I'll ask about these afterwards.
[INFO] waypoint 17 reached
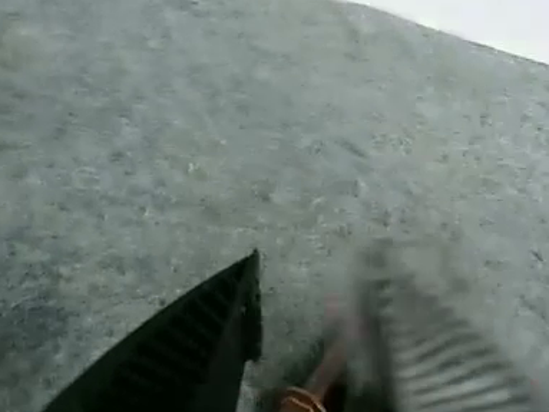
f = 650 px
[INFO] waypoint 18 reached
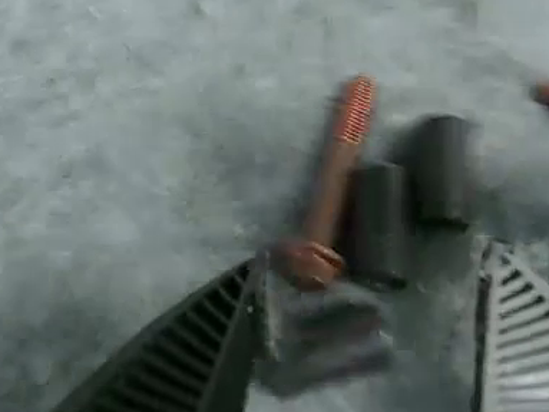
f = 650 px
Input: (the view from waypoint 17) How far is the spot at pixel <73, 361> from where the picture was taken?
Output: 20.9cm.
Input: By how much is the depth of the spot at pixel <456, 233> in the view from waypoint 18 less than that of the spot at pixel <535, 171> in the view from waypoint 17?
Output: 18.1cm.
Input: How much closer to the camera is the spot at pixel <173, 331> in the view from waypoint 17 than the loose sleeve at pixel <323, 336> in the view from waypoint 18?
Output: 7.0cm.
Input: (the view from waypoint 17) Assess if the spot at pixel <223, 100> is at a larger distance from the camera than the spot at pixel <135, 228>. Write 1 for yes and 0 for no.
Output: 1
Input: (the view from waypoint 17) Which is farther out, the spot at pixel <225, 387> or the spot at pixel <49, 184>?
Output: The spot at pixel <49, 184>.
